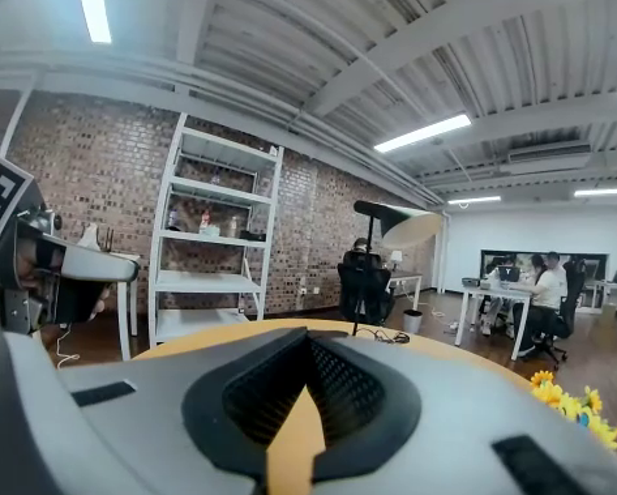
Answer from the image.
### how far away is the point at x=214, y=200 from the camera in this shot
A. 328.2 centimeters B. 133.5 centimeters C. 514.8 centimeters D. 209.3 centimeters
D

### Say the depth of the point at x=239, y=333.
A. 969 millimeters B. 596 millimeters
B

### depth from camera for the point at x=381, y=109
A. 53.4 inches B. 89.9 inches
B

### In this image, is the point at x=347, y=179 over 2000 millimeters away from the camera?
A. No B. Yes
B

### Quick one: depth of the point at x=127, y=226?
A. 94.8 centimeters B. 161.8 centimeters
B

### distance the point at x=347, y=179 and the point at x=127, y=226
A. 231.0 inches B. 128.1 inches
B

